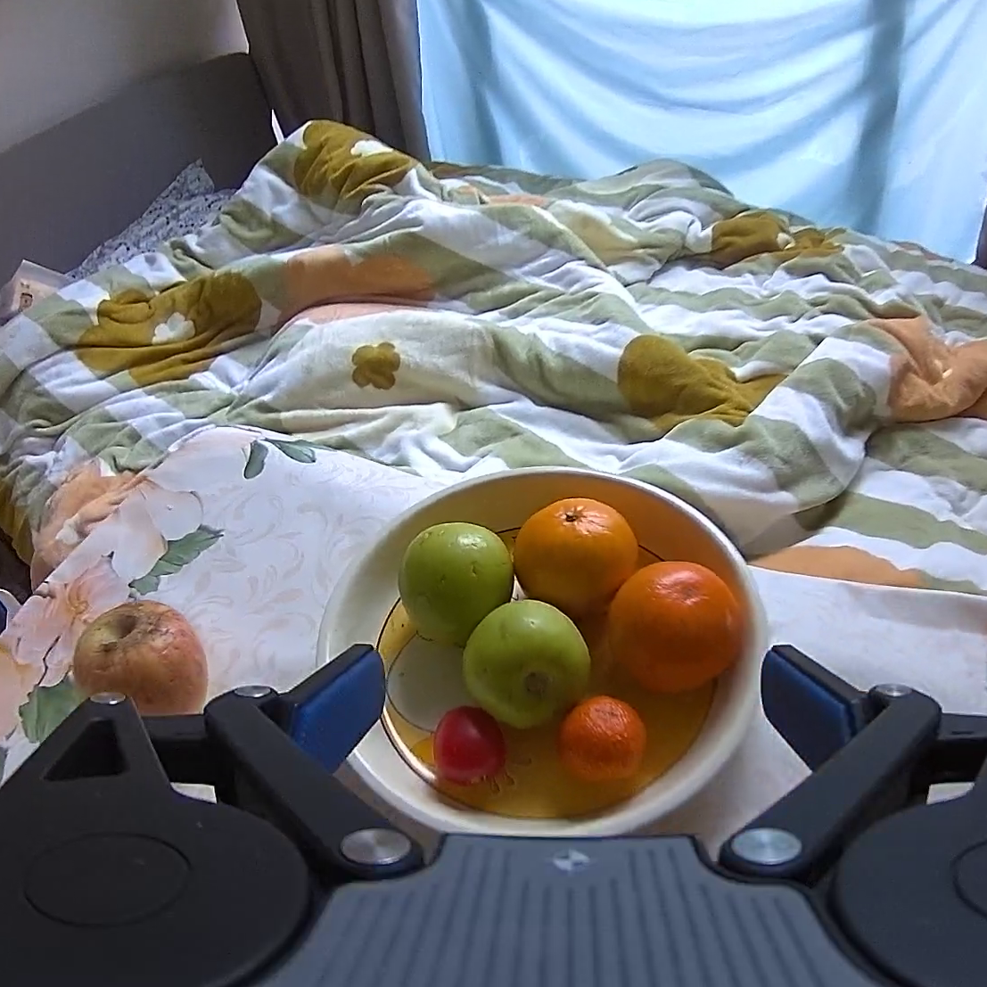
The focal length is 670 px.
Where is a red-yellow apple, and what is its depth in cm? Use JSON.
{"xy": [140, 650], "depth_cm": 24.9}
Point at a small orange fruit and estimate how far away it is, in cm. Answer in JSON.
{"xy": [576, 549], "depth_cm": 29.4}
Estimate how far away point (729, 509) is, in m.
0.551
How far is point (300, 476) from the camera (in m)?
0.414
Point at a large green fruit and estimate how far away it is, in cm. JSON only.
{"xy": [457, 573], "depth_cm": 28.5}
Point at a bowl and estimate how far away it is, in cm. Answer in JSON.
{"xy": [363, 614], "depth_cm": 30.8}
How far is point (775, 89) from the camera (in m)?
1.146
